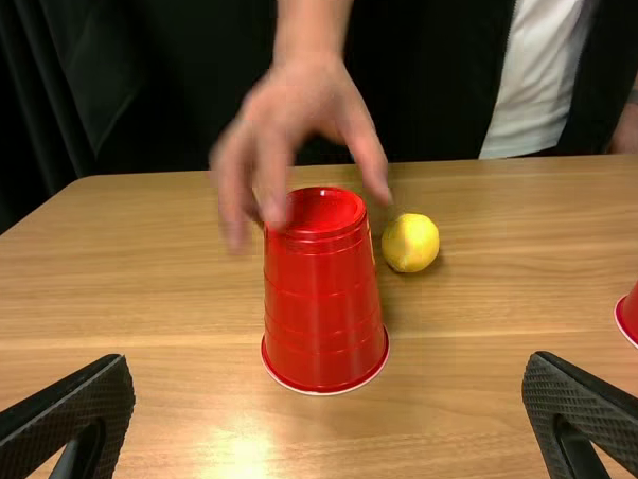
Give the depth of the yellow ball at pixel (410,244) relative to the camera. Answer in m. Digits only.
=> 0.354
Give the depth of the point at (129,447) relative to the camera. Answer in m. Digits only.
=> 0.246
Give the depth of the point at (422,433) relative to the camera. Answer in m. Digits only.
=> 0.242
